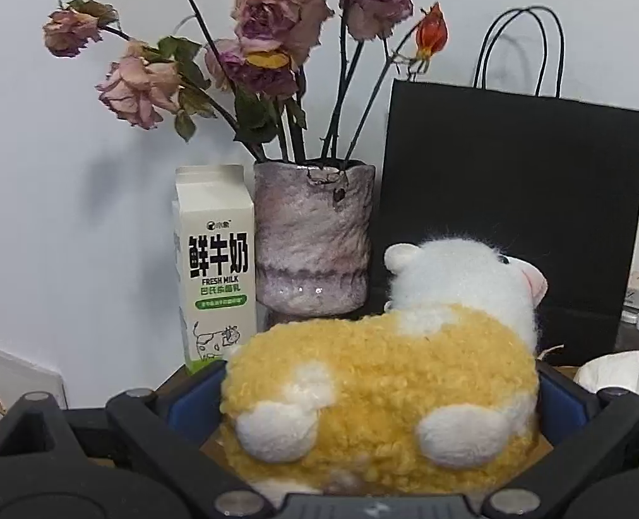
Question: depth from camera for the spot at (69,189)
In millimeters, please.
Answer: About 654 millimetres.

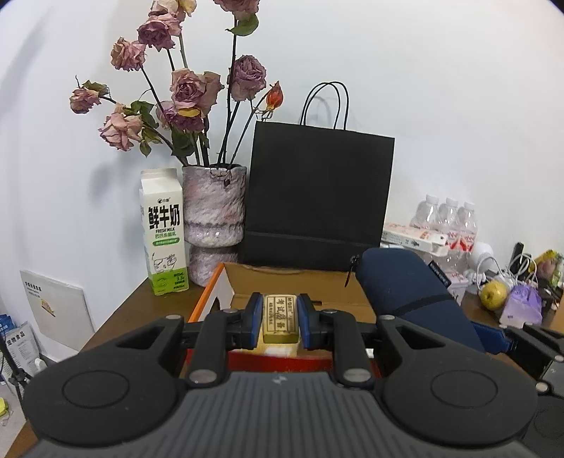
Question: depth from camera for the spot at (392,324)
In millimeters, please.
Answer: About 88 millimetres.

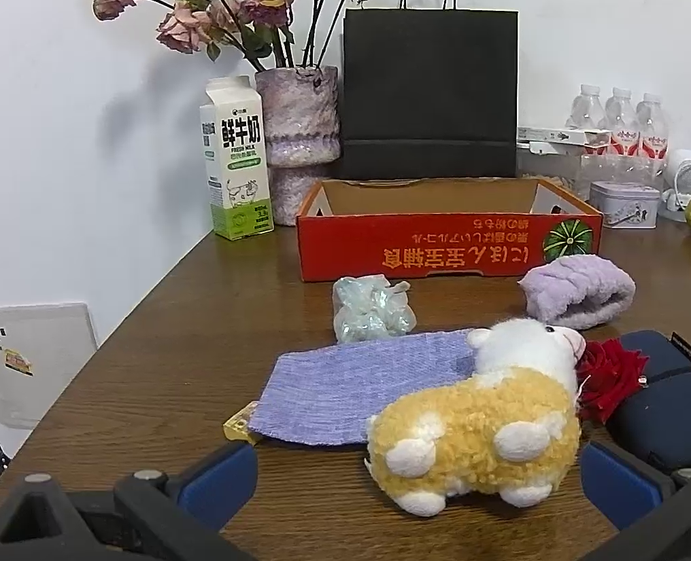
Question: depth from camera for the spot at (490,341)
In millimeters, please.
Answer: About 270 millimetres.

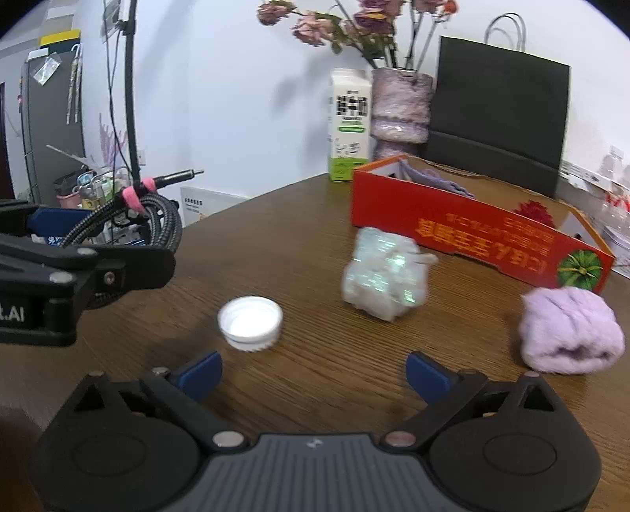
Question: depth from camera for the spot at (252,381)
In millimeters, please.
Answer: About 164 millimetres.

